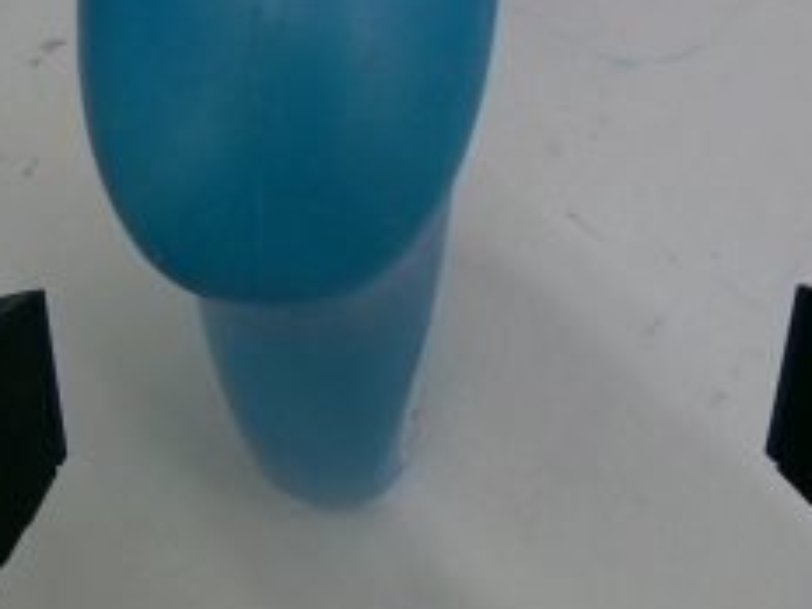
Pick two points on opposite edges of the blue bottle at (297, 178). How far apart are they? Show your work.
Physical span ≈ 4.1 cm
Edges: (103, 178), (453, 178)
Span in the image = 453 − 103 = 350 px
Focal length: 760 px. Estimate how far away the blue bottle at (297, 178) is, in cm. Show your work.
Distance = focal length × physical span ÷ span in the image = 760 × 4.1 ÷ 350 = 8.9 cm
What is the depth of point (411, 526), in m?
0.21
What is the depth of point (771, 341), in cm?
23.0
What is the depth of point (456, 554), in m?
0.21
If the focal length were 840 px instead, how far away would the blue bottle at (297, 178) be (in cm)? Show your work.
Distance = focal length × physical span ÷ span in the image = 840 × 4.1 ÷ 350 = 9.8 cm
